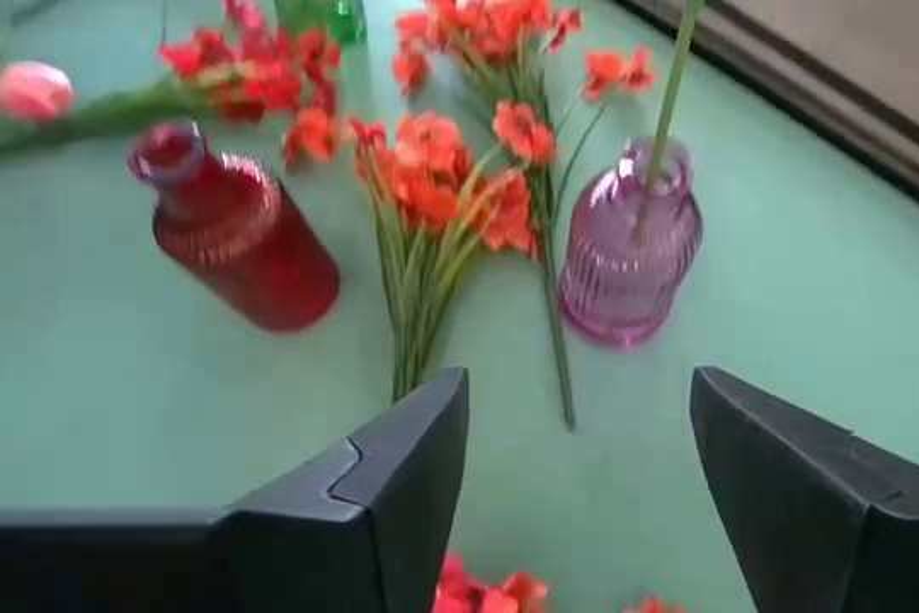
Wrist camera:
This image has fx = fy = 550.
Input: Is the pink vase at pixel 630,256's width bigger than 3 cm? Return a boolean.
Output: true
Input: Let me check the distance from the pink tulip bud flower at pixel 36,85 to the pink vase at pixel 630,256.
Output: roughly 40.9 cm
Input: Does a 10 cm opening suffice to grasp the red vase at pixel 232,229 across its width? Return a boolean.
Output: true
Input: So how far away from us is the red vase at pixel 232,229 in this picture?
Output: roughly 24.1 cm
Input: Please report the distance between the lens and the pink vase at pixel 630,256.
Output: roughly 24.4 cm
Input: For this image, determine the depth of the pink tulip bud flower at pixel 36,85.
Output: roughly 36.1 cm
